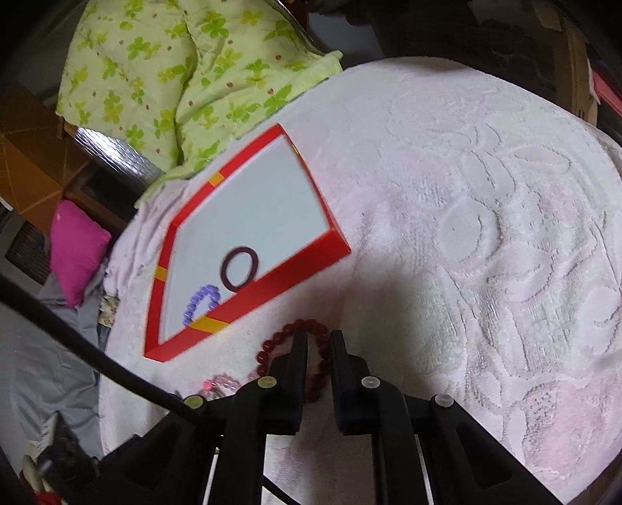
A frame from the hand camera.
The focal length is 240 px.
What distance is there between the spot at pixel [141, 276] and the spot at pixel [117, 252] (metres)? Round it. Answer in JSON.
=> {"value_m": 0.24}
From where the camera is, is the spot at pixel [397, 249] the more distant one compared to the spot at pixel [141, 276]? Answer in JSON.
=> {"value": false}
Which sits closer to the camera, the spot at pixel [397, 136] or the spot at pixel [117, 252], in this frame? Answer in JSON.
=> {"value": "spot at pixel [397, 136]"}
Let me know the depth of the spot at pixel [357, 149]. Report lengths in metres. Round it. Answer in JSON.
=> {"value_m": 0.23}
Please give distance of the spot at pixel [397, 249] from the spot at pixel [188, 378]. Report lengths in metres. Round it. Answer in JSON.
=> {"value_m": 0.23}
